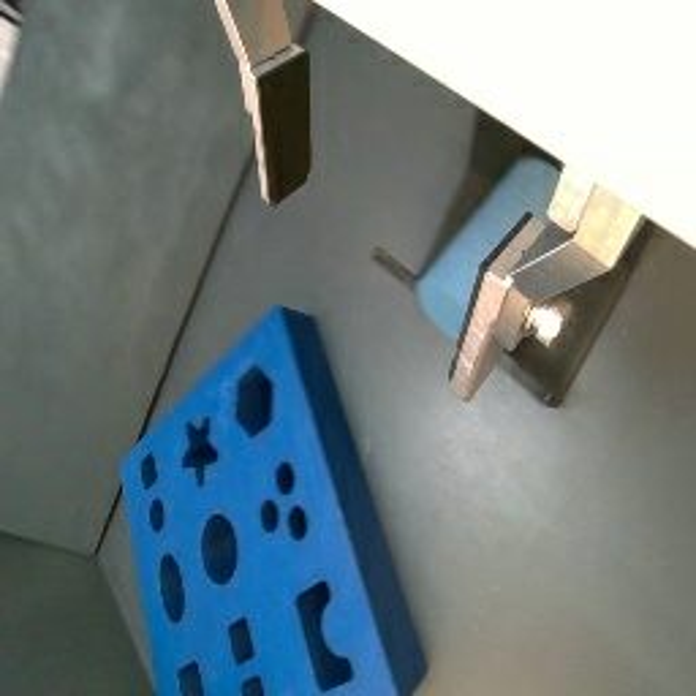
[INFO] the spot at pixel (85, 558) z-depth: 20.0 inches
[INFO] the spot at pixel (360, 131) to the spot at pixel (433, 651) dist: 12.5 inches
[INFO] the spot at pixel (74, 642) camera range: 17.5 inches
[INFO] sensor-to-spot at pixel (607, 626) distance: 10.0 inches
